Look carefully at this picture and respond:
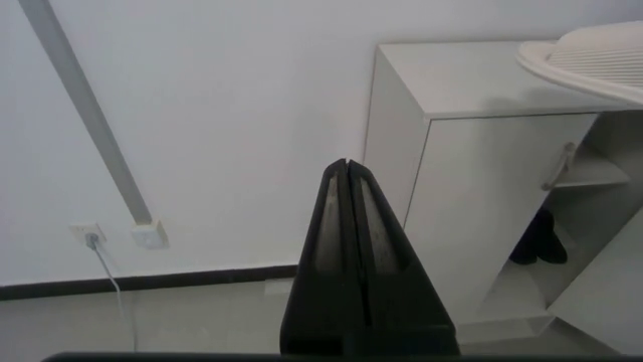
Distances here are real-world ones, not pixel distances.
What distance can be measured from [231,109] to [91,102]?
0.774 feet

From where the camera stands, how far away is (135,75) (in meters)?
0.55

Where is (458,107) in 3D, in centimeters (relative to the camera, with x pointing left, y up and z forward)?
(-15.6, 8.8, 37.5)

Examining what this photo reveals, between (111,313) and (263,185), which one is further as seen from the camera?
(111,313)

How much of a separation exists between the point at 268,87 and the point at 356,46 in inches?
6.63

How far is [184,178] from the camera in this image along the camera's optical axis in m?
0.71

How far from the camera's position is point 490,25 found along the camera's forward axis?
0.56 metres

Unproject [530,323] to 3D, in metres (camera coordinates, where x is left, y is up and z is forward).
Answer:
(-0.572, -0.379, 0.893)

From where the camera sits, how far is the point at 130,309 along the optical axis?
3.042 feet

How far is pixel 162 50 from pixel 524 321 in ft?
3.54

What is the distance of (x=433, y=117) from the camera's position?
0.37m

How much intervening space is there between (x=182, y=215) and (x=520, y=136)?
0.70 metres

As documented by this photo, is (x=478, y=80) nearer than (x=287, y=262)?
Yes

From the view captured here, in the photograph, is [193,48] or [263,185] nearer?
[193,48]

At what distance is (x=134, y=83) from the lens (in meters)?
0.56

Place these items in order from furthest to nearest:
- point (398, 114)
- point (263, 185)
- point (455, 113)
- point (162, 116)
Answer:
point (263, 185) > point (162, 116) > point (398, 114) > point (455, 113)

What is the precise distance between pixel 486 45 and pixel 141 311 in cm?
104.9

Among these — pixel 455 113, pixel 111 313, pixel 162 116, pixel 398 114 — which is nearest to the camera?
pixel 455 113

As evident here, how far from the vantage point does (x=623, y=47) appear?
0.766ft

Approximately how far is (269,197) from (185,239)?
263 mm

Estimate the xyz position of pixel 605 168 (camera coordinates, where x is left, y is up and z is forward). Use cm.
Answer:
(-53.3, 3.0, 61.4)

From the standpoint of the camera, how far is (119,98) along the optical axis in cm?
57.7

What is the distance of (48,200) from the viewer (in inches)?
28.15
